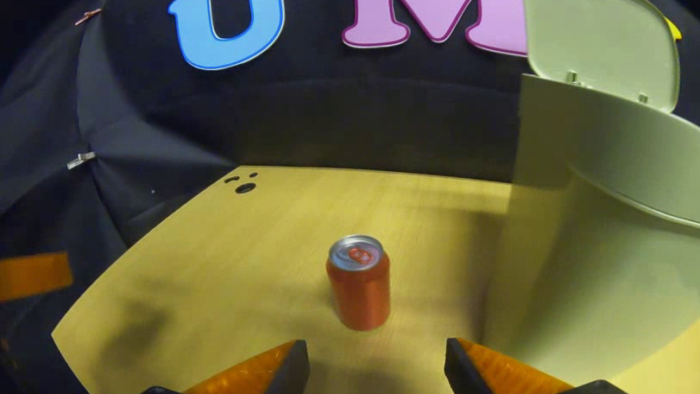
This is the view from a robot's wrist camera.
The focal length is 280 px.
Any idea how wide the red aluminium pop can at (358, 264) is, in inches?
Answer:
2.2 inches
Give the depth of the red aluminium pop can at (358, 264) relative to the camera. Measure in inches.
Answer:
I'd say 9.8 inches.
